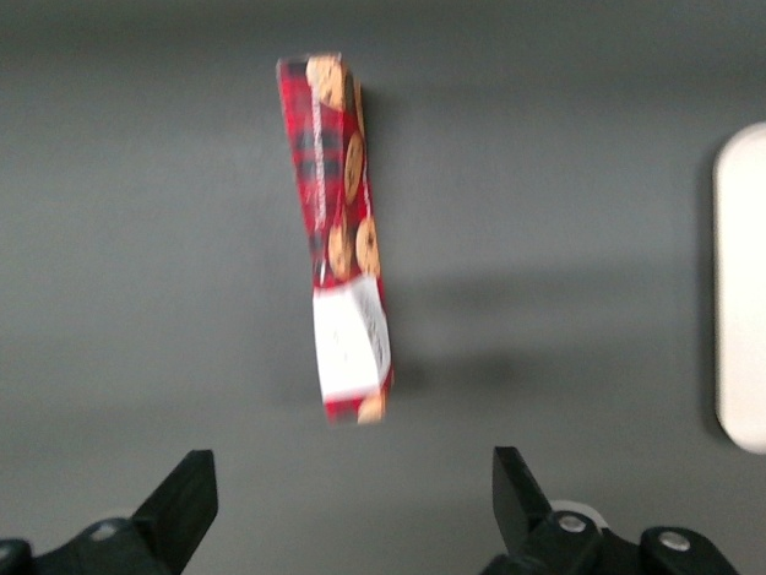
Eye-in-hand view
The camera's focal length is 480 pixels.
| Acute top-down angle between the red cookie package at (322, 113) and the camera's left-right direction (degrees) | 84 |
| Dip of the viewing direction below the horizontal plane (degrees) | 82 |
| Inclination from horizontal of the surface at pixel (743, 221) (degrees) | 1 |
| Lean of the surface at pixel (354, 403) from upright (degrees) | 80 |
